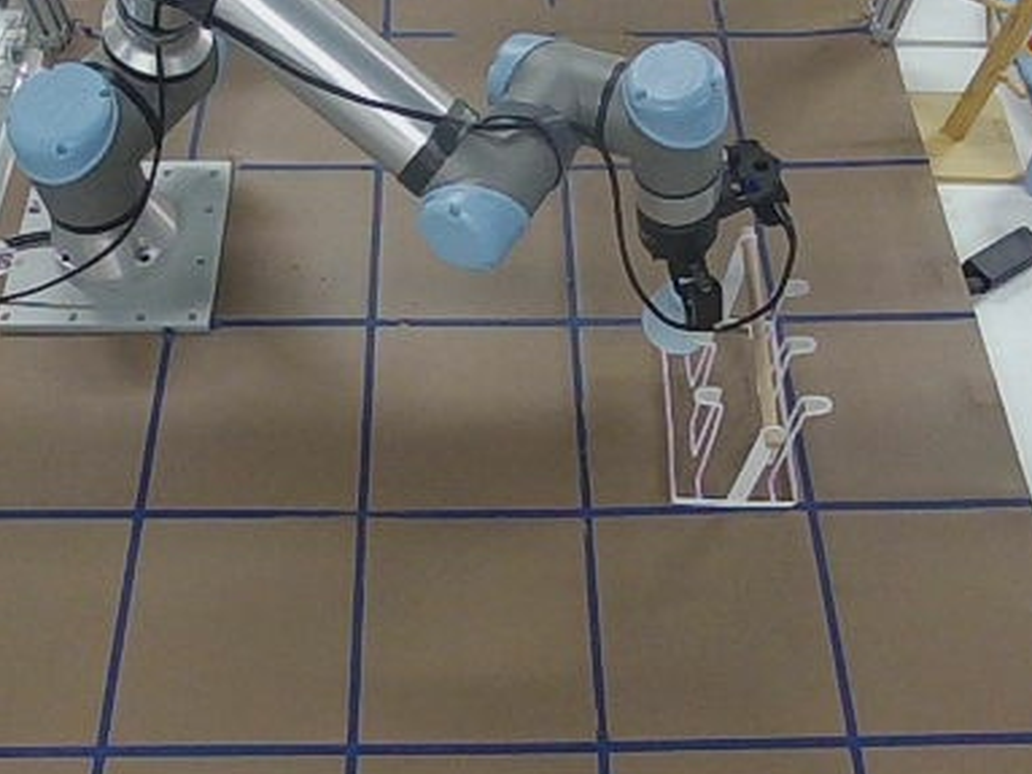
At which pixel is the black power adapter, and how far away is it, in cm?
(1001, 260), 128.3 cm
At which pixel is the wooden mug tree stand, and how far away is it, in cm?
(976, 133), 140.1 cm
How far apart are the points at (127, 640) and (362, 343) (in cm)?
40.8
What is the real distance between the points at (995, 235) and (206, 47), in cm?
103.1
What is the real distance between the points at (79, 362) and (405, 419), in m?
0.387
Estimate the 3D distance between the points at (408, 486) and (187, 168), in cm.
53.0
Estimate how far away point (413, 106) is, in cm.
72.8
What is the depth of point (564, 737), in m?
0.948
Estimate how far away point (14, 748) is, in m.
0.945
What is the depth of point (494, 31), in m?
1.423
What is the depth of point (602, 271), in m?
1.212
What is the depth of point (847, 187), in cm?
127.0
